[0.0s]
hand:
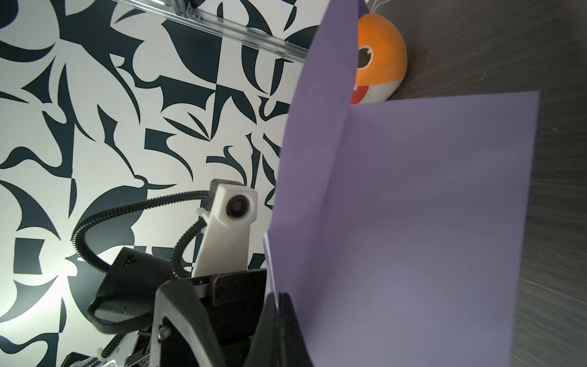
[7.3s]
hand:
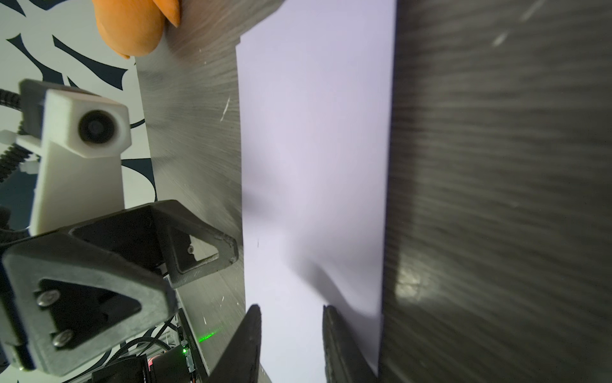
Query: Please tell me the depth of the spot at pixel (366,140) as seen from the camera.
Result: 6.8 cm
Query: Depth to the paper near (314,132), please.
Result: 8.4 cm
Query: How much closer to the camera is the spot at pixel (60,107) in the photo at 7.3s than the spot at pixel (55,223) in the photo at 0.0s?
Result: 47.5 cm
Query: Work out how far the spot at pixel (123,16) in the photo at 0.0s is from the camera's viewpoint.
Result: 55.4 cm
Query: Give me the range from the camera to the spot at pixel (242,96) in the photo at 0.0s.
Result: 65.9 cm
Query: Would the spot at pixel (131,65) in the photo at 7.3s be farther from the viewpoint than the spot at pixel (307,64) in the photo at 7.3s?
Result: yes
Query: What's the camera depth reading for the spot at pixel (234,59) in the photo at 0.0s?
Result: 63.9 cm
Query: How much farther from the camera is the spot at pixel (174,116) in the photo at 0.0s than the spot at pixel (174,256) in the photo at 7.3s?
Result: 44.9 cm
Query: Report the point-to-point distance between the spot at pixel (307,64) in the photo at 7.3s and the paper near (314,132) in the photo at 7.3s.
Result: 2.4 cm
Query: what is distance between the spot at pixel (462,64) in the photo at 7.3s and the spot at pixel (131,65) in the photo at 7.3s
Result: 63.8 cm
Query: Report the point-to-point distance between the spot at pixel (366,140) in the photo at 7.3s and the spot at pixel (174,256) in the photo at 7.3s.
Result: 16.7 cm
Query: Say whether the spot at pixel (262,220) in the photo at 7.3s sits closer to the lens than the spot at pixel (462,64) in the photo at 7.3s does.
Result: no
